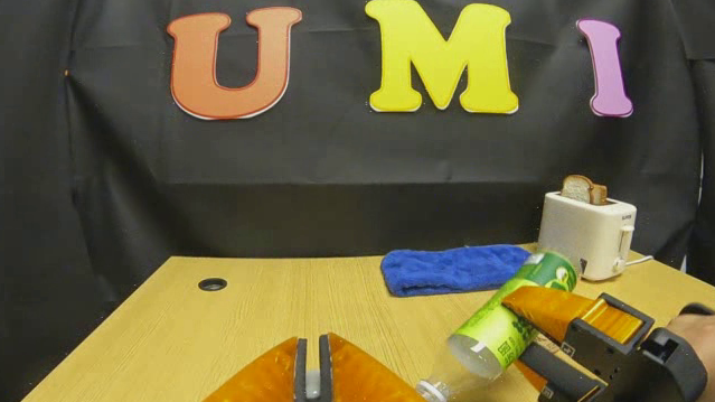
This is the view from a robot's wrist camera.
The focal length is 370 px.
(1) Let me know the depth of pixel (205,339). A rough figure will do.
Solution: I'd estimate 41 cm.
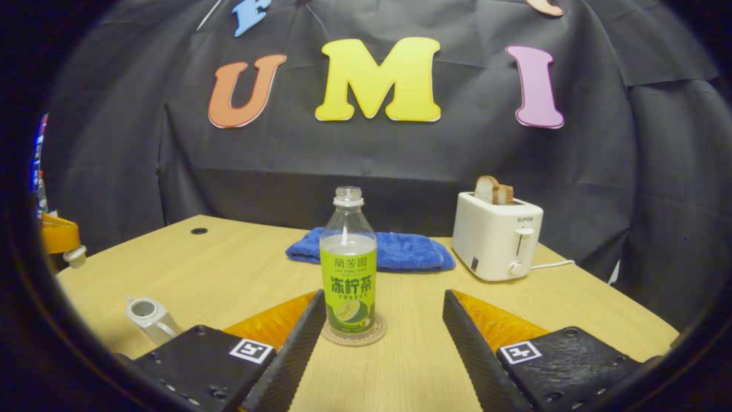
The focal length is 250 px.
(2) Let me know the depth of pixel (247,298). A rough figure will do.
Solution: I'd estimate 32 cm.
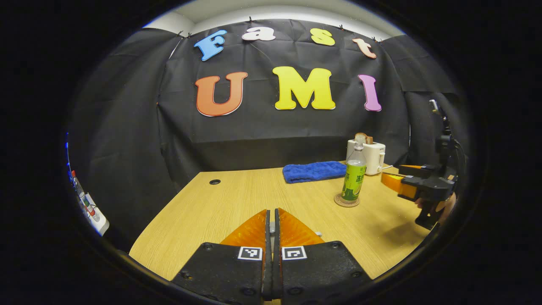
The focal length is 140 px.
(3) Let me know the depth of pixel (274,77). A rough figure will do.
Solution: I'd estimate 62 cm.
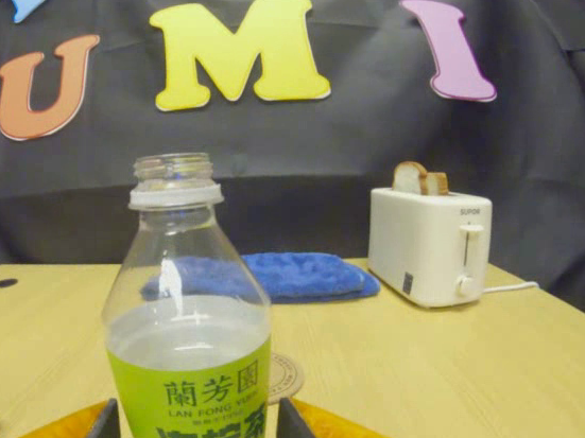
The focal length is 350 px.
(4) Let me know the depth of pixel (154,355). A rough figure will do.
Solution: I'd estimate 9 cm.
